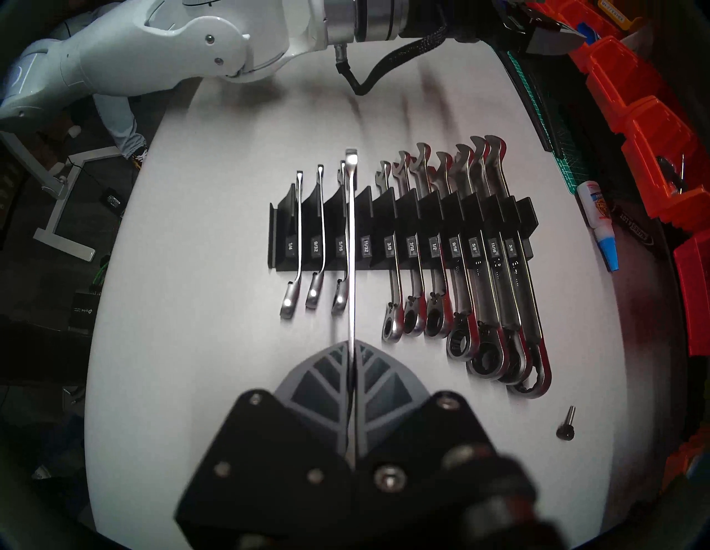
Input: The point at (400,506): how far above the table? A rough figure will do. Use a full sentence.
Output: Measured up from the table, the point at (400,506) is at 15 cm.
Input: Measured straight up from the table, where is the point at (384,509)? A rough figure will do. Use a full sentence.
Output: Measured up from the table, the point at (384,509) is at 15 cm.
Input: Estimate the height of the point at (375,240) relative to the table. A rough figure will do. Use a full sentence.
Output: The point at (375,240) is 2 cm above the table.
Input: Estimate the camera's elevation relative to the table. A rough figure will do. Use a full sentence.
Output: The lens's height over the table is 21 cm.
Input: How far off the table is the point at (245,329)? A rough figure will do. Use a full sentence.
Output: Measured up from the table, the point at (245,329) is at 0 cm.
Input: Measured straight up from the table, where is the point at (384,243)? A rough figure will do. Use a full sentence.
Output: The point at (384,243) is 2 cm above the table.
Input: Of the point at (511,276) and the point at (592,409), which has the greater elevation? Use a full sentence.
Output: The one that's higher is the point at (511,276).
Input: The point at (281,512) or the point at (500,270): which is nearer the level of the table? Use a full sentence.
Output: The one that's lower is the point at (500,270).
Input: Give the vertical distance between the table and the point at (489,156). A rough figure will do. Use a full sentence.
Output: Measured up from the table, the point at (489,156) is at 3 cm.
